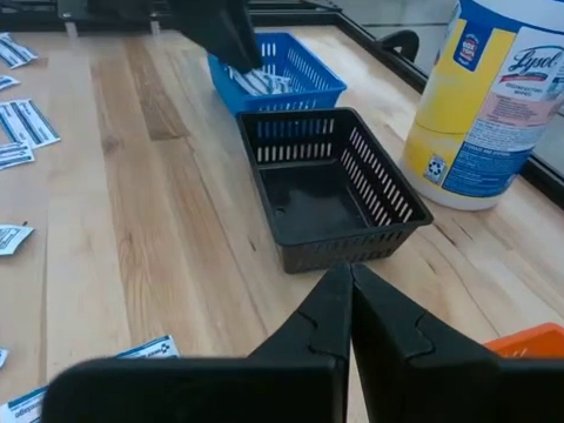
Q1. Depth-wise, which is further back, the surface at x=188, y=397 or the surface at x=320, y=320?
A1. the surface at x=320, y=320

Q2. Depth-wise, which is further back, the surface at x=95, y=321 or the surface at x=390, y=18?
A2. the surface at x=390, y=18

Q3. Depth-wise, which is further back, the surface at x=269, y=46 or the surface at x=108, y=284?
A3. the surface at x=269, y=46

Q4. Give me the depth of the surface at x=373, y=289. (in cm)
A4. 8.6 centimeters

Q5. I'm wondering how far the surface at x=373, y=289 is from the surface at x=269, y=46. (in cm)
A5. 43.9 centimeters

